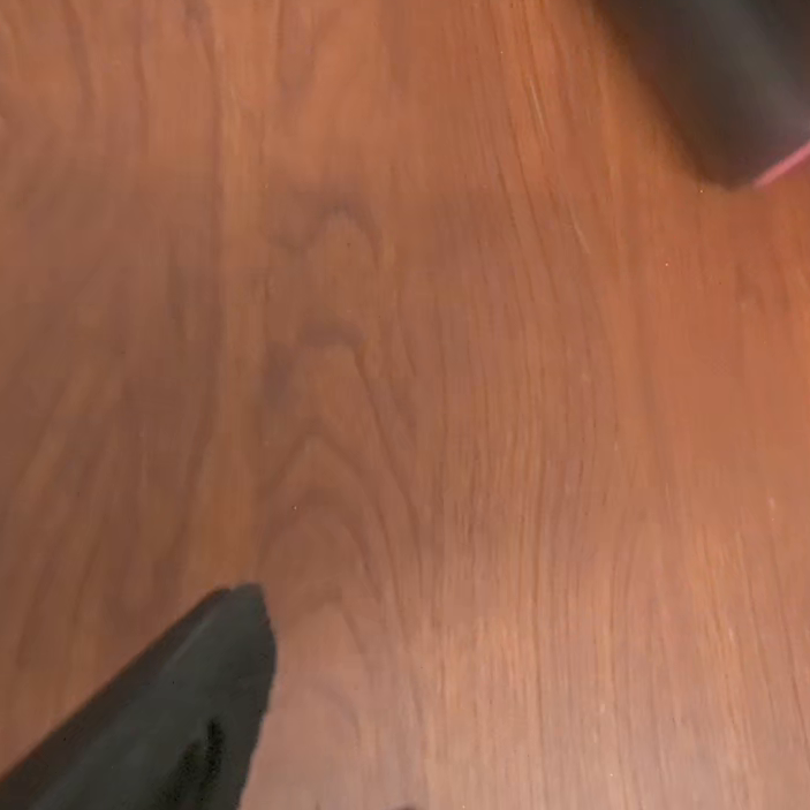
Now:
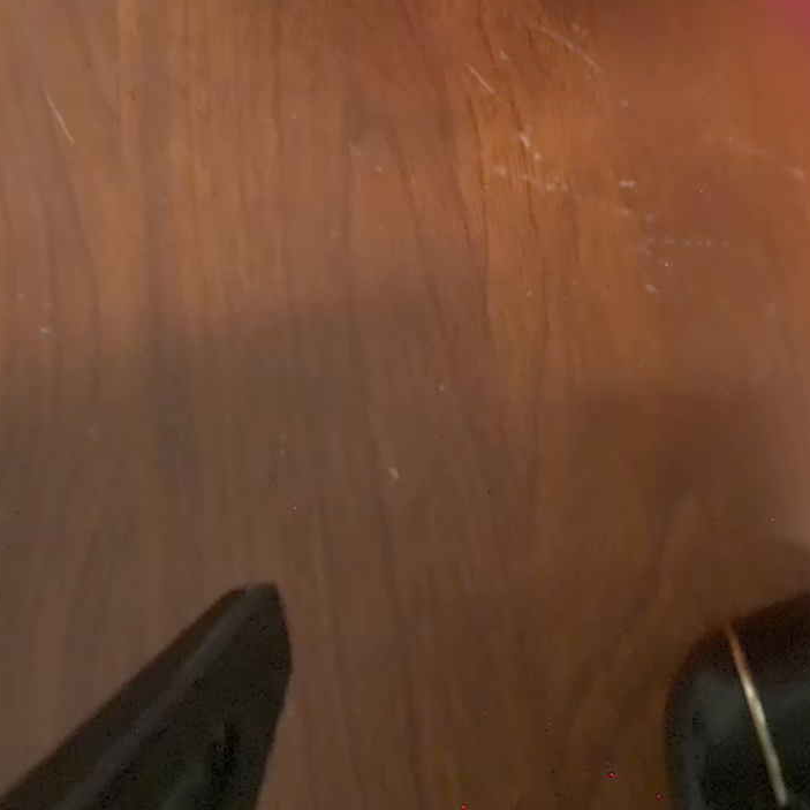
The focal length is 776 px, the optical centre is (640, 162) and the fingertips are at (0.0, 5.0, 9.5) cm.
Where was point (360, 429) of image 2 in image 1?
[754, 475]
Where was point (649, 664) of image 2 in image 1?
out of view
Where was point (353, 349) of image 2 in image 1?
[749, 426]
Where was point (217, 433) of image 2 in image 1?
[683, 463]
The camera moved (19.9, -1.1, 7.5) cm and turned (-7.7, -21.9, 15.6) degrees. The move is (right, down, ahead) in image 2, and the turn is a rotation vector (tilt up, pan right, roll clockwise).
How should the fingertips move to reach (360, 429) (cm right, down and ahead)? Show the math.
In image 1: (754, 475)
Lens distortion: small
Without the rotation = (754, 475) rotated by (7.7, 21.9, -15.6) degrees = (1157, 310)
Shift in x = 1157 - 360 = 797 px
Pixels from centre = 1157 - 640 = 517 px
Depth = (focal length × move right - pixels from centre × move ahead) / shift = (776 × 19.9 - 517 × 7.5) / 797 = (15442.4 - 3877.5) / 797 = 11564.9 / 797 = 14.5 cm
Right of the camera ≈ -5.2 cm
Down from the camera ≈ 4.6 cm
Offset = (right, down, depth) - fingertips = (-5.2, 4.6, 14.5) - (0.0, 5.0, 9.5) = (-5.2, -0.4, 5.0) cm
Between the fingers? no
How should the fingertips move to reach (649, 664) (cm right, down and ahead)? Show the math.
In image 1: out of view, so can't triangulate
Depth ≈ 13.6 cm
Right of the camera ≈ 0.2 cm
Down from the camera ≈ 8.2 cm
Offset = (right, down, depth) - fingertips = (0.2, 8.2, 13.6) - (0.0, 5.0, 9.5) = (0.2, 3.2, 4.1) cm
Between the fingers? no
